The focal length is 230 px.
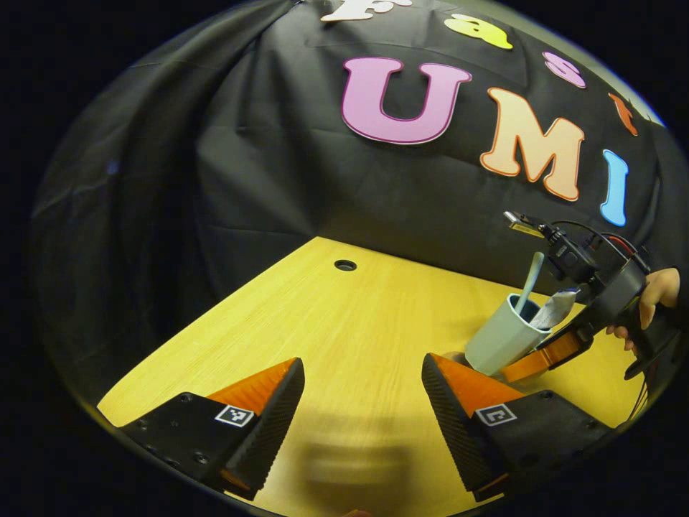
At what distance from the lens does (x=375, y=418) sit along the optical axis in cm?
19.3

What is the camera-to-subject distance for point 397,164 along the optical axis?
507 mm

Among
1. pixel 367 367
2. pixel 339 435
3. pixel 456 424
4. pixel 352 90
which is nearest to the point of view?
pixel 456 424

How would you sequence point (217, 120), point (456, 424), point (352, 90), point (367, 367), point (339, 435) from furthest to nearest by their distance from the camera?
point (217, 120)
point (352, 90)
point (367, 367)
point (339, 435)
point (456, 424)

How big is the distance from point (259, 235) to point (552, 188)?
85.9 cm

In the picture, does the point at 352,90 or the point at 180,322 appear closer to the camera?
the point at 352,90

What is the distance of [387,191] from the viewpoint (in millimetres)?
551

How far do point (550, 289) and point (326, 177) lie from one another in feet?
2.61

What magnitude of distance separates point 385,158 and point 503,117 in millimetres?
346

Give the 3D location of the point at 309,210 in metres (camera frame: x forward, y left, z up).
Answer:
(0.628, 0.099, 0.152)

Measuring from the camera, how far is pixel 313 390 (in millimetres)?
223

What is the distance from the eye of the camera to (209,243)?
641 millimetres

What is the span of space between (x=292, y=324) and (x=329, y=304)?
86mm

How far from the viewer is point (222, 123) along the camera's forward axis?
1.604ft

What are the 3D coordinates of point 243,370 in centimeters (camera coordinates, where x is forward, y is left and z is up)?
(23.1, 12.7, -15.2)

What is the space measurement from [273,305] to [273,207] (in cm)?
36.3

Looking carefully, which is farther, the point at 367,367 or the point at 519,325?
the point at 367,367

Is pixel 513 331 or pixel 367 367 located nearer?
pixel 513 331

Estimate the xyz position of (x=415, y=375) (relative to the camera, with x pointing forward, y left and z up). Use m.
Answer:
(0.259, -0.091, -0.176)

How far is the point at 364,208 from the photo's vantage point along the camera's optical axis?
591 millimetres

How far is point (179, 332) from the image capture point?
0.25 m

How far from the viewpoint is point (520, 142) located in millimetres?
379

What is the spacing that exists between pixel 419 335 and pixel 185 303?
73.4 centimetres
